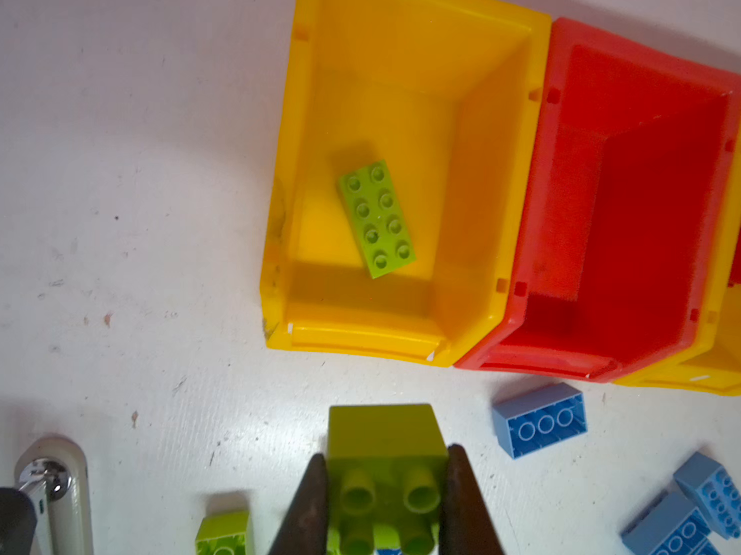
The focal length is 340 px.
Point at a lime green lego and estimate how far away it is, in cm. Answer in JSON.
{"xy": [367, 191], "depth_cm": 21.1}
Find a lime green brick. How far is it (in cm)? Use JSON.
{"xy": [224, 538], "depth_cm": 22.3}
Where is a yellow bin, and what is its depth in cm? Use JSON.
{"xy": [414, 76], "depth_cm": 20.7}
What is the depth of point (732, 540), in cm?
32.4
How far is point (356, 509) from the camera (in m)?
0.078
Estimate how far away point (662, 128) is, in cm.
21.3
